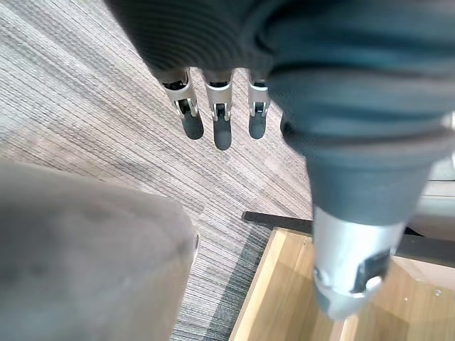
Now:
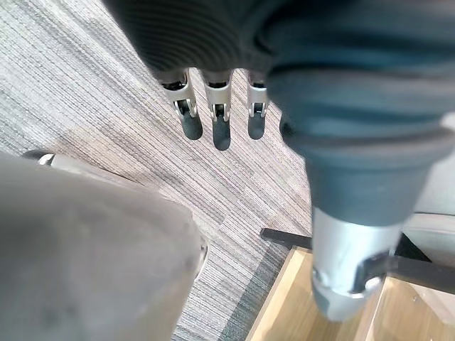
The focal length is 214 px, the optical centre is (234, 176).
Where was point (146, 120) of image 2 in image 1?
[101, 110]
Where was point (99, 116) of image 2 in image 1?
[44, 112]
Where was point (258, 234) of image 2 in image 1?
[240, 218]
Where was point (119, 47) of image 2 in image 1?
[56, 28]
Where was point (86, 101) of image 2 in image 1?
[26, 96]
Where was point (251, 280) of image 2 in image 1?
[237, 263]
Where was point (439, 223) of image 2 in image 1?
hidden
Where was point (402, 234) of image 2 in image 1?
hidden
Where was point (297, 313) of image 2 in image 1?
[283, 290]
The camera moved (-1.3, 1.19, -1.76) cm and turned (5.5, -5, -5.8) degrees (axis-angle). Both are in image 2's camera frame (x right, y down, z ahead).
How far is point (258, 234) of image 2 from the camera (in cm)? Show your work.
In image 1: (240, 218)
Lens distortion: small
Without the rotation = (240, 218) rotated by (-5.5, 5, 5.8) degrees = (254, 241)
Disparity in y = 241 − 234 = 7 px, too small to triangulate
Depth by eye ≈ 51.1 cm
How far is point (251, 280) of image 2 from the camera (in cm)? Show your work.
In image 1: (237, 263)
Lens distortion: small
Without the rotation = (237, 263) rotated by (-5.5, 5, 5.8) degrees = (246, 289)
Disparity in y = 289 − 280 = 9 px, too small to triangulate
Depth by eye ≈ 49.3 cm
